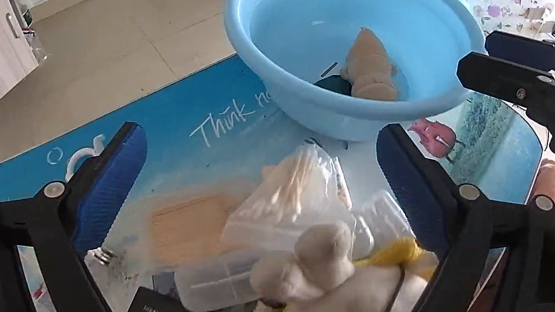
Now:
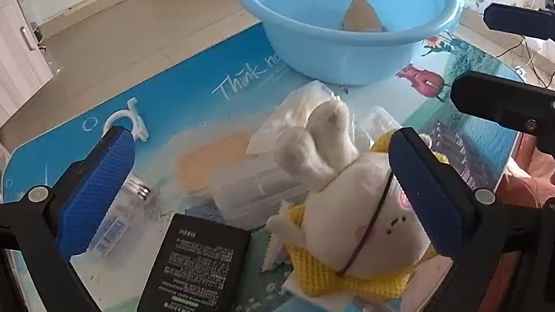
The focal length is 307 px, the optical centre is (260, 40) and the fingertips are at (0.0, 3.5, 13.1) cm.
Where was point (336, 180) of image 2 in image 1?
[324, 303]
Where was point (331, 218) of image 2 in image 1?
out of view
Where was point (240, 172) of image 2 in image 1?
[212, 265]
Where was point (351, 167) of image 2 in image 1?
[343, 289]
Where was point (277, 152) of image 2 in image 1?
[257, 281]
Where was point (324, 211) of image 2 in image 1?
out of view
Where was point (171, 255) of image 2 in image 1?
out of view
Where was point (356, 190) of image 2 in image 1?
out of view
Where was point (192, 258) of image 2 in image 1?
out of view
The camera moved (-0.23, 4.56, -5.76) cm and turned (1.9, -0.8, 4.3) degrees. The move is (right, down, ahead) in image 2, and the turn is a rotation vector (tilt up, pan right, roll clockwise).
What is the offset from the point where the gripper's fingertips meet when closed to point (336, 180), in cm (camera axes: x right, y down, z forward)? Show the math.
In image 1: (324, 303)
Lens distortion: too large to triangulate
Depth ~ 15.4 cm
Right of the camera ~ 4.2 cm
Down from the camera ~ 7.8 cm
Offset = (right, down, depth) - fingertips = (4.2, 7.8, 15.4) - (0.0, 3.5, 13.1) = (4.2, 4.3, 2.3) cm
Between the fingers? no
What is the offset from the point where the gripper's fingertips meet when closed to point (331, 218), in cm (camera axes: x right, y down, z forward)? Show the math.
In image 1: out of view, so can't triangulate
Depth ~ 13.9 cm
Right of the camera ~ 3.7 cm
Down from the camera ~ 9.3 cm
Offset = (right, down, depth) - fingertips = (3.7, 9.3, 13.9) - (0.0, 3.5, 13.1) = (3.7, 5.8, 0.8) cm
Between the fingers? no
